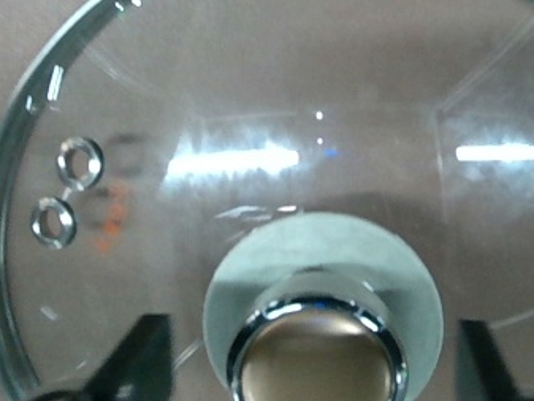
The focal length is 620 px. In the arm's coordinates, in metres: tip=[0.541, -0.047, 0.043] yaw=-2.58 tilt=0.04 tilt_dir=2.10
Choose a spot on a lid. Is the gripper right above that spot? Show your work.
Lid: pixel (312, 130)
Going straight down, the gripper lands at: (313, 362)
Offset right in the image ≈ -0.001 m
Offset up in the image ≈ 0.056 m
Image right, in the arm's axes = (cos(yaw), sin(yaw)) = (cos(-2.58), sin(-2.58)) = (-0.846, -0.533)
Image up, in the arm's axes = (-sin(yaw), cos(yaw)) = (0.533, -0.846)
Move = offset right × image right + offset up × image up = -0.001 × (-0.846, -0.533) + 0.056 × (0.533, -0.846) = (0.031, -0.047) m
Target = tip + move = (0.541, -0.047) + (0.031, -0.047) = (0.572, -0.094) m
Distance to move = √(0.031² + (-0.047)²) = 0.056 m
Lined up (within 0.02 m)? 0.056 ≥ 0.02, so no
